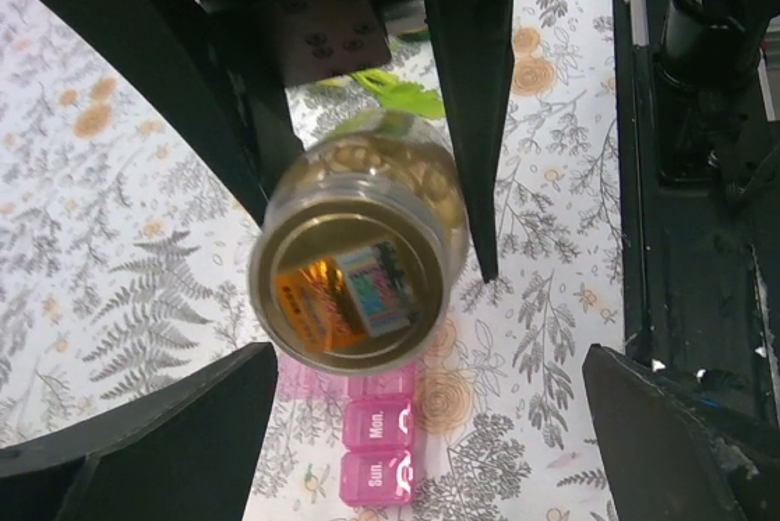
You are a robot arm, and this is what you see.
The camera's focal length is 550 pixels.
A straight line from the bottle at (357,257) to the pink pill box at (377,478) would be 21.6 cm long.
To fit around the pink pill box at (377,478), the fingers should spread 2.7 cm.
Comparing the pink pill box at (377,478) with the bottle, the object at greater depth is the pink pill box.
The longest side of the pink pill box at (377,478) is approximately 3.9 cm.
